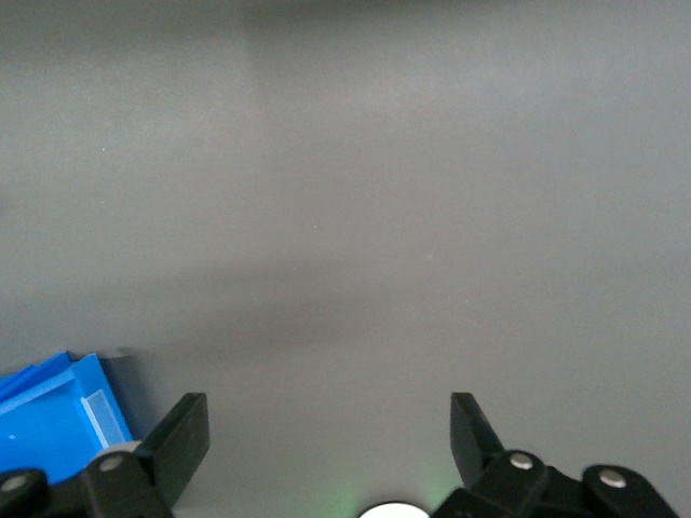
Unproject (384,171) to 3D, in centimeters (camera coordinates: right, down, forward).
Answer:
(4.8, -11.9, 55.3)

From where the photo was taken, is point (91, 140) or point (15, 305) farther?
point (15, 305)

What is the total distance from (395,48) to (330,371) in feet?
1.499

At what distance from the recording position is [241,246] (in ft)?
1.908

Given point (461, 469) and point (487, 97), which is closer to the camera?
point (461, 469)

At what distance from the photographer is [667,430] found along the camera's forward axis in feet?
2.177

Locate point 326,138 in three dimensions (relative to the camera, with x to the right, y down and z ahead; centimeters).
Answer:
(-2.8, -15.8, 54.1)

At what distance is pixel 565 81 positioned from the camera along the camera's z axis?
0.521m

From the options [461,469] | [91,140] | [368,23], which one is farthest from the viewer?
[91,140]

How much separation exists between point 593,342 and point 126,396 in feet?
2.365

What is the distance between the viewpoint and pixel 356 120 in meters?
0.535

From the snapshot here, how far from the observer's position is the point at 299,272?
0.592m

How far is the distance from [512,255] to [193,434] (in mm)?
531

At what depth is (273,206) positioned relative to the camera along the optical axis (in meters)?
0.566

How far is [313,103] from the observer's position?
20.83 inches

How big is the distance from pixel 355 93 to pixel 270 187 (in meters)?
0.164

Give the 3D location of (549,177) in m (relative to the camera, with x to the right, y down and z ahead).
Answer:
(0.268, -0.111, 0.555)

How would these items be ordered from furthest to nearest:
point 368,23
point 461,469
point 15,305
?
point 15,305
point 368,23
point 461,469

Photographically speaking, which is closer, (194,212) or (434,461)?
(194,212)

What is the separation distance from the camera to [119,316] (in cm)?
61.2

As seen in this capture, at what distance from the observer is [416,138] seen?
0.541 metres

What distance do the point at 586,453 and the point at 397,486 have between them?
1.031 feet

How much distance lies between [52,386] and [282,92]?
488 millimetres
